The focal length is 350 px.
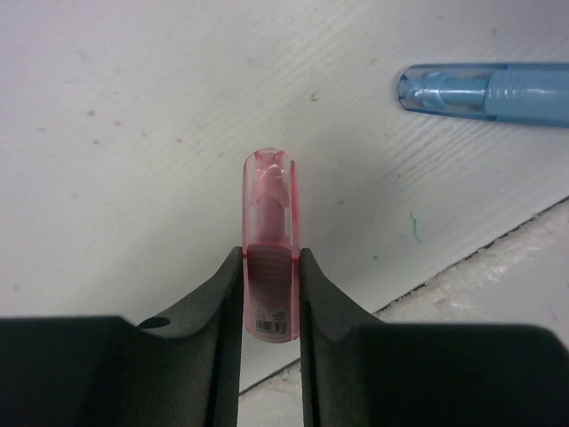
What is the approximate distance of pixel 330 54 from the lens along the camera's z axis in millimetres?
163

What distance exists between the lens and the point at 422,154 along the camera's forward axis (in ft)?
0.553

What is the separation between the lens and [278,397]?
0.218m

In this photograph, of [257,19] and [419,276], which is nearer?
[257,19]

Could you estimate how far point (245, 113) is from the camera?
0.176m

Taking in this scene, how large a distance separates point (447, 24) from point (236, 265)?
0.457 ft

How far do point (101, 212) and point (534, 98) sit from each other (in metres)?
0.228

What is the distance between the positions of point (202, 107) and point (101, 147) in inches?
2.53

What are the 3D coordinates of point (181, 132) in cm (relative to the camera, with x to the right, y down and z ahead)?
(-5.8, -4.4, 18.4)

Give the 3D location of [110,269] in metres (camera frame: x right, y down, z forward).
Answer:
(-0.111, 0.033, 0.214)

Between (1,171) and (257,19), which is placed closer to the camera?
(257,19)

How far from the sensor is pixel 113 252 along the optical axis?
21.0cm

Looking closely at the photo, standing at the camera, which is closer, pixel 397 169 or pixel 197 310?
pixel 197 310

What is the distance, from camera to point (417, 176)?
17.2 cm

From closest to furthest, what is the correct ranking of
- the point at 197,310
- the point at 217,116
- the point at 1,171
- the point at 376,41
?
the point at 197,310 < the point at 376,41 < the point at 217,116 < the point at 1,171

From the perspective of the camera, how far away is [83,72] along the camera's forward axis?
0.598 ft

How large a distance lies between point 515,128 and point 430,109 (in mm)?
42

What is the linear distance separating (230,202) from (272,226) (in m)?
0.062

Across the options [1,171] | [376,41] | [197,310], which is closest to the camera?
[197,310]

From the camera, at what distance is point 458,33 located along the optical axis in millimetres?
153

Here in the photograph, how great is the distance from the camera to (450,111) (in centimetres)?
15.5

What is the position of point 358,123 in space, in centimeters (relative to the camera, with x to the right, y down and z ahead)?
(3.4, -4.5, 16.9)

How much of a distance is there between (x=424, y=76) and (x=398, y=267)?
9.5 centimetres
